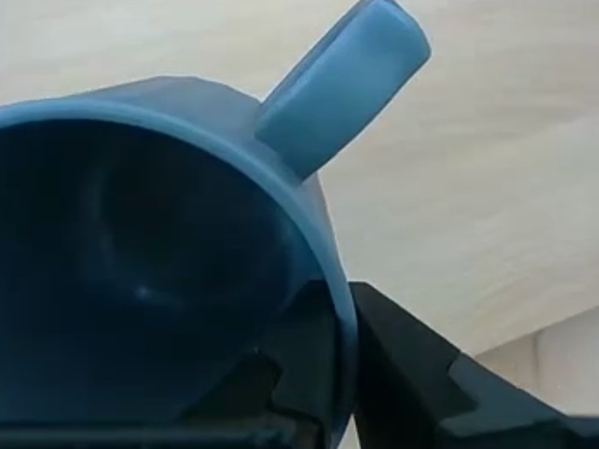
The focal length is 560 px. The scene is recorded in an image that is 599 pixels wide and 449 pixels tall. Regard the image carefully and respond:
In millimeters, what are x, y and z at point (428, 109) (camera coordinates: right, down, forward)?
(51, -46, 221)

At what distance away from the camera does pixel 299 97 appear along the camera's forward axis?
0.092 m

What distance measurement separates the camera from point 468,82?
227 millimetres

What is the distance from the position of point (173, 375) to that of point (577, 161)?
179mm

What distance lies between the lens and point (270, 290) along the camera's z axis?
14.5 cm

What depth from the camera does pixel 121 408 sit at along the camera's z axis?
12.5cm

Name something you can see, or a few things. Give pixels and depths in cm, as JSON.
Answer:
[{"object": "handle", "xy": [344, 73], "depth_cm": 9.0}]

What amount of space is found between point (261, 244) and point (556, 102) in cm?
15.5

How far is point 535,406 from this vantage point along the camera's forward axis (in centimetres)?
6.3

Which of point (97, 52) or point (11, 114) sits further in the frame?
point (97, 52)

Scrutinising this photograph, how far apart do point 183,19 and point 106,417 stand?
0.153 meters

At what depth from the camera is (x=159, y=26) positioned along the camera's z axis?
0.697 feet

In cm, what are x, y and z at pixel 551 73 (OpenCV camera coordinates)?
(10.6, -6.4, 23.5)

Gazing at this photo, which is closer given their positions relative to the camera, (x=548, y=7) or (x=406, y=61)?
(x=406, y=61)

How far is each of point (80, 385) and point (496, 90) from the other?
18.9cm

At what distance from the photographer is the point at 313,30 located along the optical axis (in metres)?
0.223

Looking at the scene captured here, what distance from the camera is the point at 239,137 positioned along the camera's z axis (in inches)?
3.43

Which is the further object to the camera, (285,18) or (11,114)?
(285,18)
